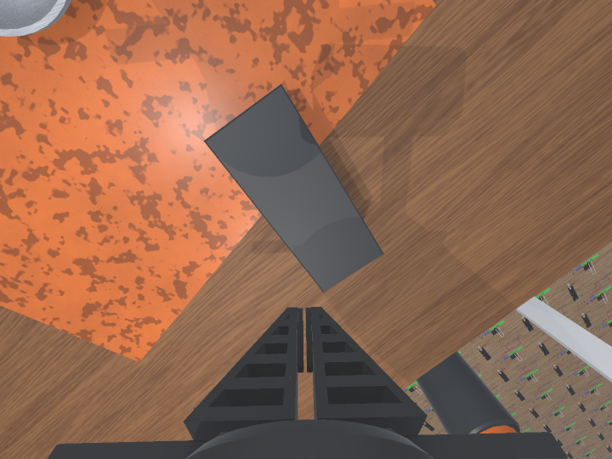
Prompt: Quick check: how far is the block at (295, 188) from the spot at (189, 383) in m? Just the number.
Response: 0.243

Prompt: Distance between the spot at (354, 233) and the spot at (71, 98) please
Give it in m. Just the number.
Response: 0.200

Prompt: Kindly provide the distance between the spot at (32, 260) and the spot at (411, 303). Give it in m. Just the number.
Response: 0.330

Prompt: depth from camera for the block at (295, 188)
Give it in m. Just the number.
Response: 0.162

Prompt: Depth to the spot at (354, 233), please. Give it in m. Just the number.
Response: 0.180

